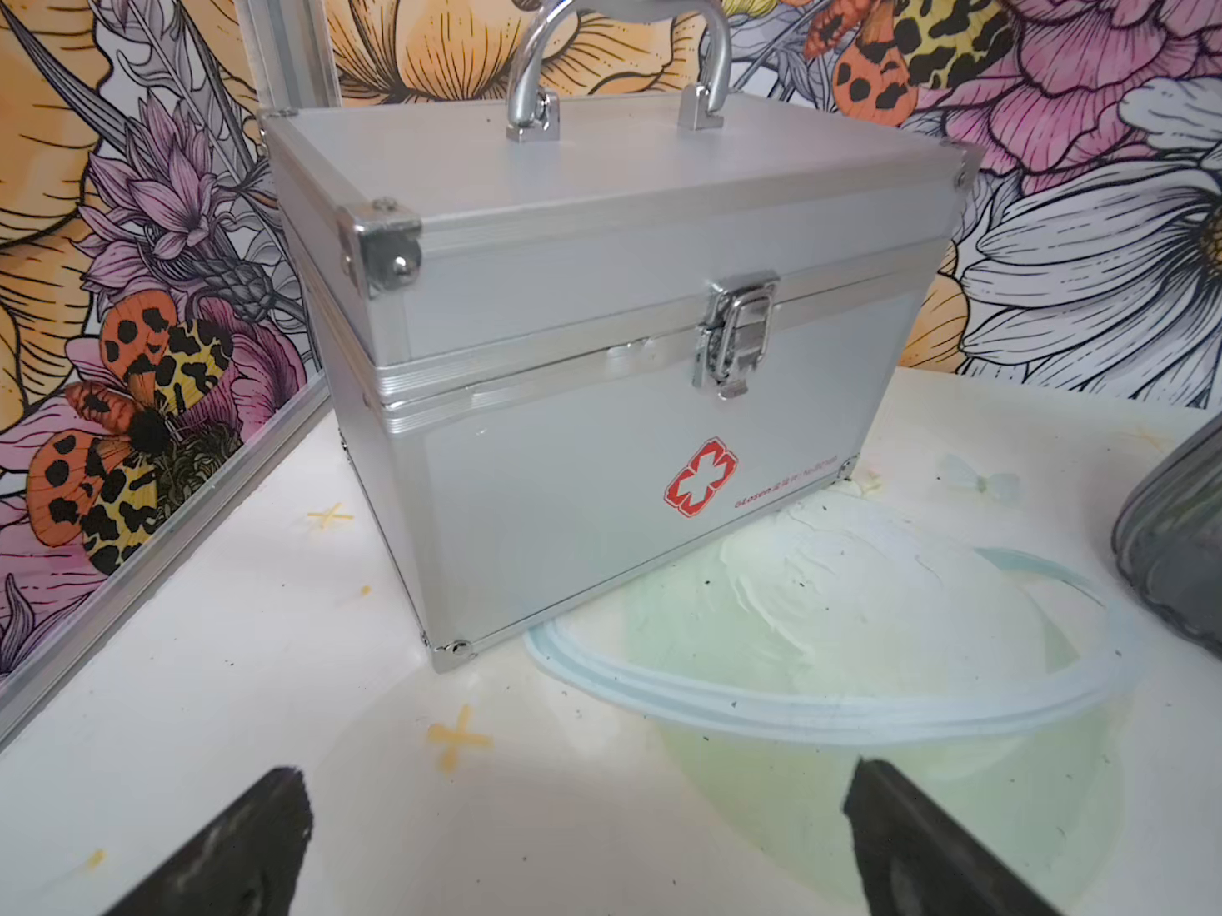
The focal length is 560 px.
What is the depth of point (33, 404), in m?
0.258
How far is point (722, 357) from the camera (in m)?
0.193
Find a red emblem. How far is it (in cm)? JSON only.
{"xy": [710, 470], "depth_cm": 23.7}
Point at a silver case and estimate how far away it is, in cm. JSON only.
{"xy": [526, 414], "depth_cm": 16.7}
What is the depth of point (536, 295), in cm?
14.9
